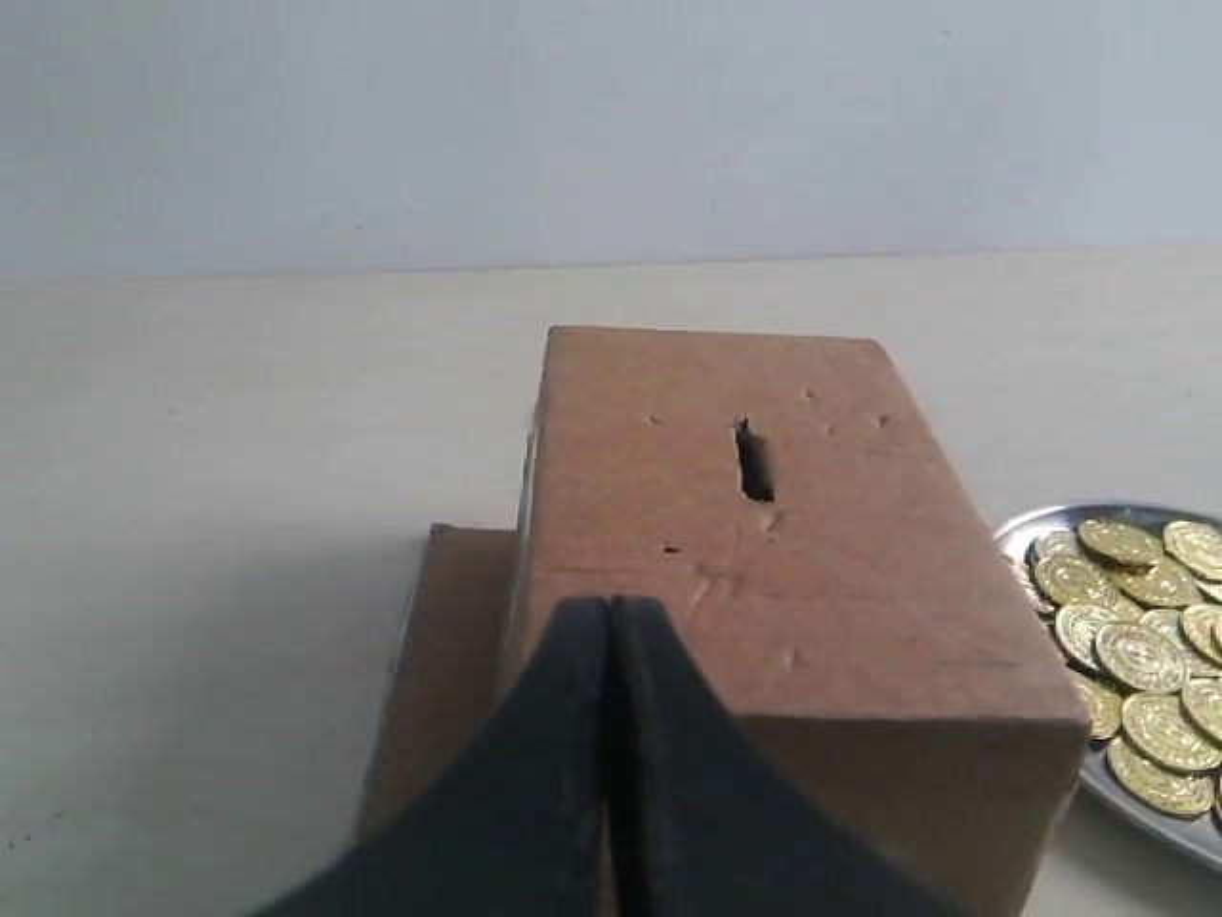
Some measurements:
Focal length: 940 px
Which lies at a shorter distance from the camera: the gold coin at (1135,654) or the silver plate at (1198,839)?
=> The silver plate.
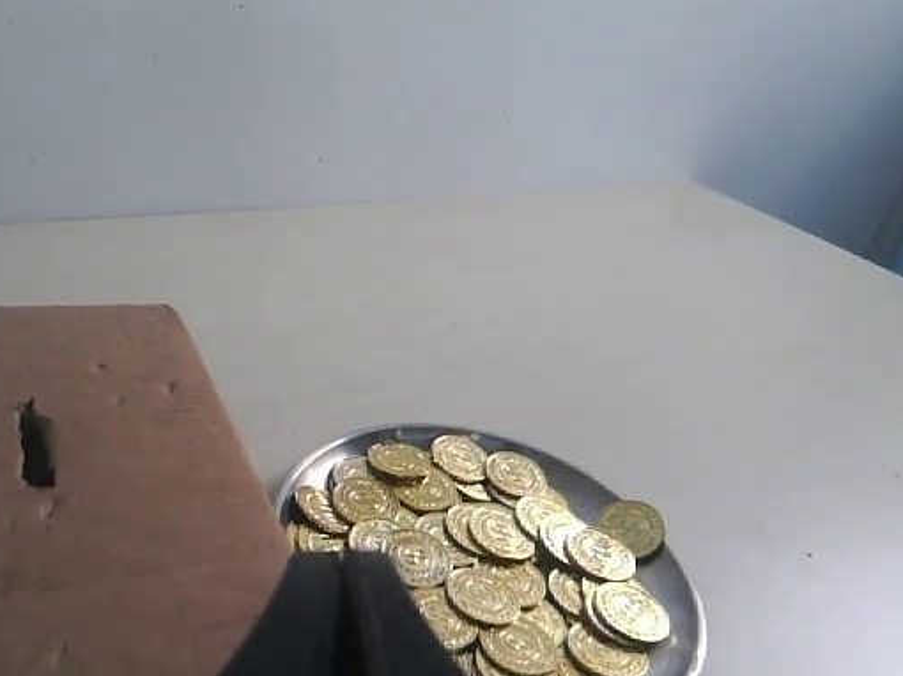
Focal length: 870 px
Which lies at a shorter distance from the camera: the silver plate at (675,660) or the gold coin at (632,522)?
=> The silver plate.
